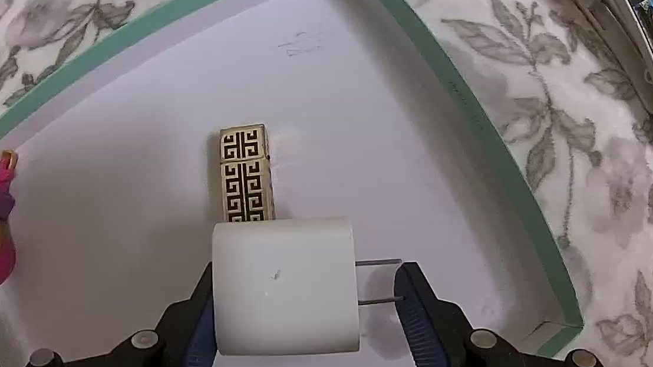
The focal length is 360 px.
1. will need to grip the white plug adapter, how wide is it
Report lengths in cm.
4 cm
